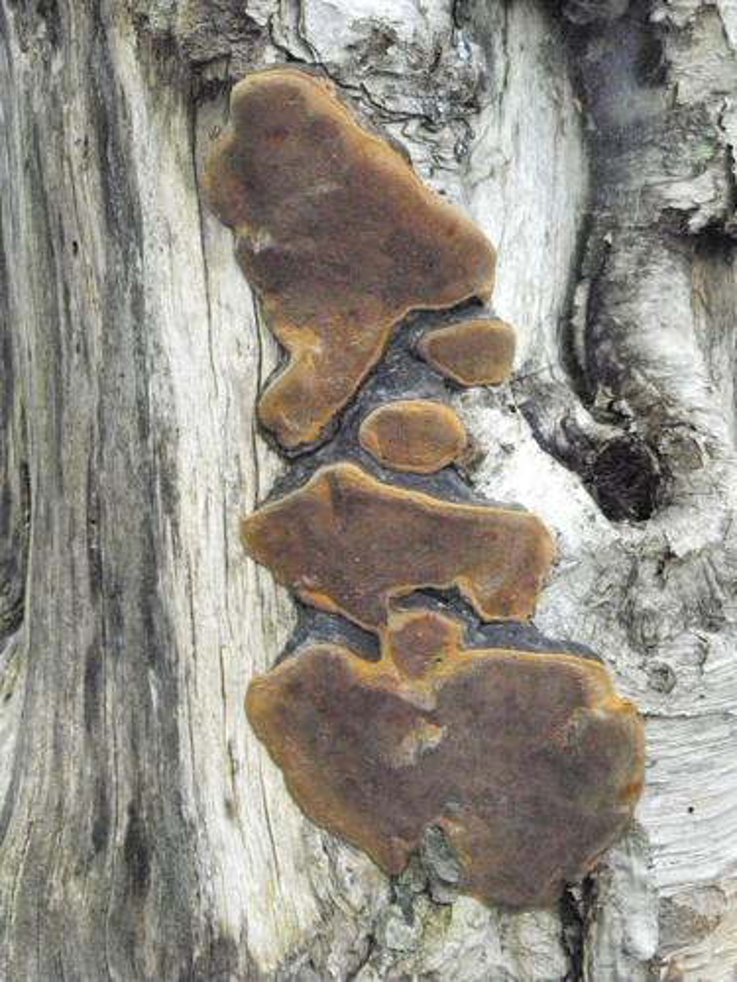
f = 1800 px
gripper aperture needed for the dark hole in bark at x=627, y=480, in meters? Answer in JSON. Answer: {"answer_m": 0.017}
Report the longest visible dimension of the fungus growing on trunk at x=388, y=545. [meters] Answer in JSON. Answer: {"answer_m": 0.194}
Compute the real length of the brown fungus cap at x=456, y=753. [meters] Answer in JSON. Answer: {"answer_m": 0.090}
